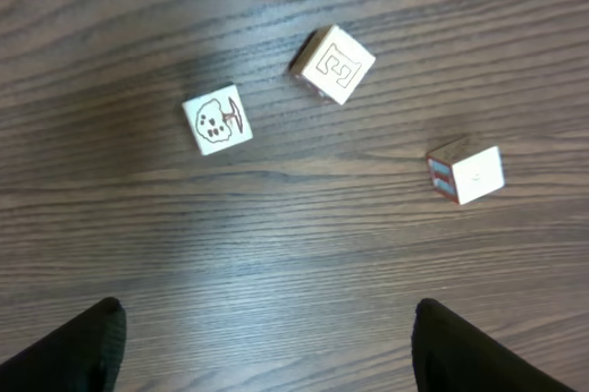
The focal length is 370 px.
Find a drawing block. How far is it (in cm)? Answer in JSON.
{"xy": [217, 119], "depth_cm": 19.5}
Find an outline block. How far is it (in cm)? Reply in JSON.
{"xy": [334, 63], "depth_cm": 19.4}
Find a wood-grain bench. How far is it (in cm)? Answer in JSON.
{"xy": [238, 234], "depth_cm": 25.1}
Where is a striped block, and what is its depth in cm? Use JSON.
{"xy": [466, 174], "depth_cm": 22.8}
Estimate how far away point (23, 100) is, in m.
0.205
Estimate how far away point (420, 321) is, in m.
0.091
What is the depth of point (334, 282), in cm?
27.5
